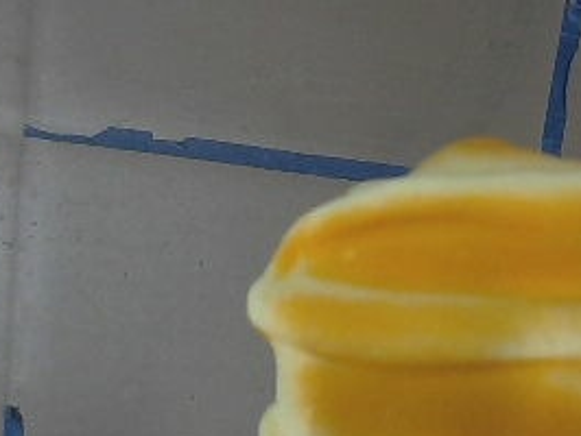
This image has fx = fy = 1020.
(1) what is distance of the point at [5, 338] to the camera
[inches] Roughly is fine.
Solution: The depth is 20 inches.
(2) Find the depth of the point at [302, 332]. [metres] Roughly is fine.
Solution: Around 0.13 metres.
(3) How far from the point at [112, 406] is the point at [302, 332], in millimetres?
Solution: Just about 412 millimetres.
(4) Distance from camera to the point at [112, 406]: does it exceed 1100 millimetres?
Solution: no
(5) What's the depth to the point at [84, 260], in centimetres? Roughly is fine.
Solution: Somewhere near 51 centimetres.
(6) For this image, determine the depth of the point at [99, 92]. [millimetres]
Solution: Somewhere near 491 millimetres.
